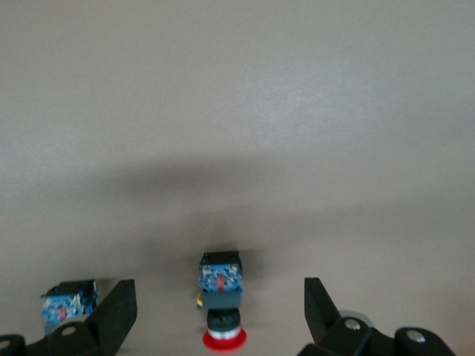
Distance from the claw tips to the red button near (222,300) is estimated at 0.077 metres.
